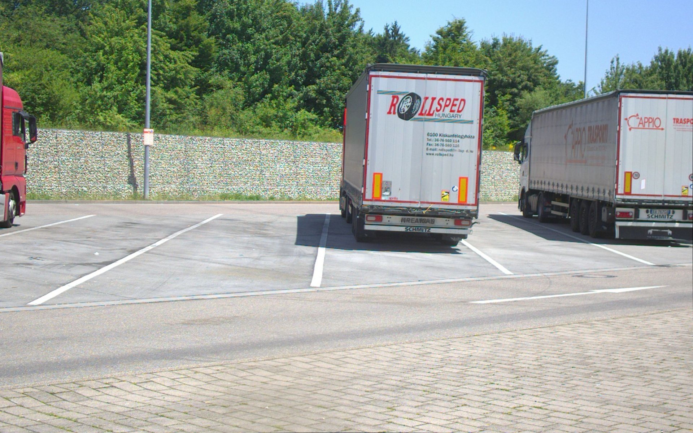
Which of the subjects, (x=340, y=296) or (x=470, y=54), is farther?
(x=470, y=54)

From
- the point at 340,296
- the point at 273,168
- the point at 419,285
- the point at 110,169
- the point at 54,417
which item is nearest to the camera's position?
the point at 54,417

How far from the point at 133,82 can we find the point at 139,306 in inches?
1448

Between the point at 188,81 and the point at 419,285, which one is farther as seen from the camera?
the point at 188,81

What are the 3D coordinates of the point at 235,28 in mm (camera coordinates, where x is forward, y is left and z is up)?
(57466, 5033, 8473)

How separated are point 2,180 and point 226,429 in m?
21.7

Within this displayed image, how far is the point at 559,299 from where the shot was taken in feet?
56.5

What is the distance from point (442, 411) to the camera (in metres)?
7.76

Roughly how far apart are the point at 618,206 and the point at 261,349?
23.6m

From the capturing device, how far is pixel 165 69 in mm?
53076

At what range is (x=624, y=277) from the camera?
71.4 ft

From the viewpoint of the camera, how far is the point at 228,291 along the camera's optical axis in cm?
1798

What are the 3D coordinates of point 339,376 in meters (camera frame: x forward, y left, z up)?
(9.06, 0.04, -1.20)

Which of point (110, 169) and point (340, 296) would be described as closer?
point (340, 296)

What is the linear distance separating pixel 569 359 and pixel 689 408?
2.00 metres

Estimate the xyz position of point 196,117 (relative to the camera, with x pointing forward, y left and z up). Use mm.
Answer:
(53524, 6374, 4093)

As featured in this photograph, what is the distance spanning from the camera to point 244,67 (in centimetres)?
5627

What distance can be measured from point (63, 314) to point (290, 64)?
43334mm

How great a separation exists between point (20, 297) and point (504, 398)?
9.47m

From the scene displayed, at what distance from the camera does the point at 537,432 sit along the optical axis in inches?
290

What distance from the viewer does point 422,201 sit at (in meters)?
26.6

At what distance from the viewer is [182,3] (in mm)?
56376

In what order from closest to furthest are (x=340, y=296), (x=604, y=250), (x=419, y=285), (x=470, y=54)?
(x=340, y=296)
(x=419, y=285)
(x=604, y=250)
(x=470, y=54)
